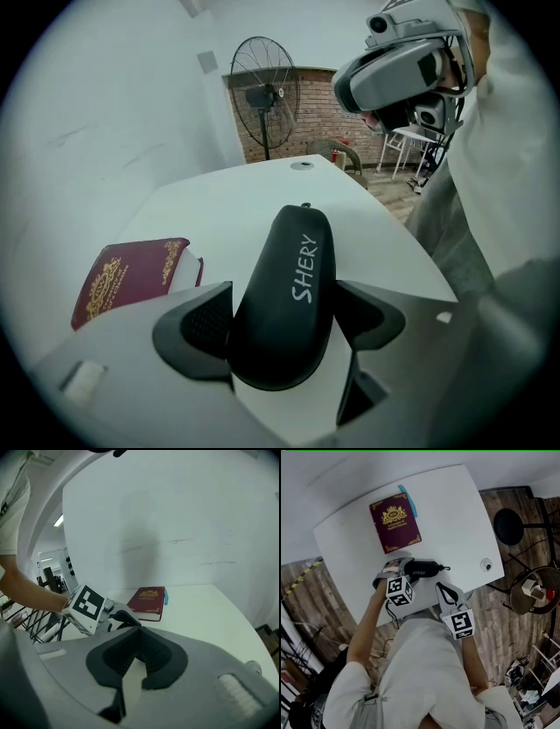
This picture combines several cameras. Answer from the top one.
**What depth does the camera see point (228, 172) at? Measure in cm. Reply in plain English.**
From the viewpoint of this photo, point (228, 172) is 36.2 cm away.

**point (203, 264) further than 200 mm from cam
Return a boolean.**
False

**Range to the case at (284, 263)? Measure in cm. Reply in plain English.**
The case at (284, 263) is at a depth of 10.0 cm.

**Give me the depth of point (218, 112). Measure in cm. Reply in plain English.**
From the viewpoint of this photo, point (218, 112) is 98.6 cm away.

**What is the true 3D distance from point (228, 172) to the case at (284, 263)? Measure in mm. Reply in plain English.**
The vector from point (228, 172) to the case at (284, 263) has a length of 357 mm.

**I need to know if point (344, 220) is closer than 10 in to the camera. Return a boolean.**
True

